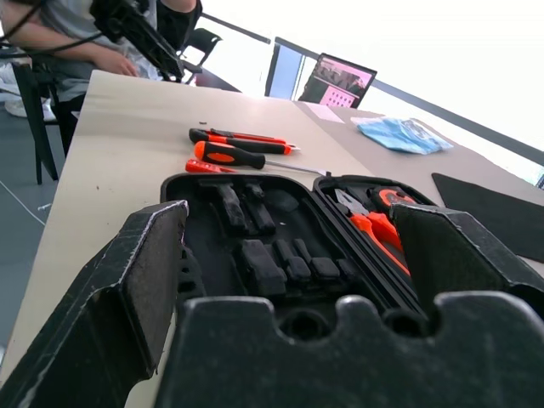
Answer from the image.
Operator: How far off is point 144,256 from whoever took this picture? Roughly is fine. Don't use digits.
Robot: sixty-seven millimetres
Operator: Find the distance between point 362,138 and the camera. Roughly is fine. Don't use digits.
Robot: six hundred fifty-one millimetres
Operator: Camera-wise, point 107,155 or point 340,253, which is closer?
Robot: point 340,253
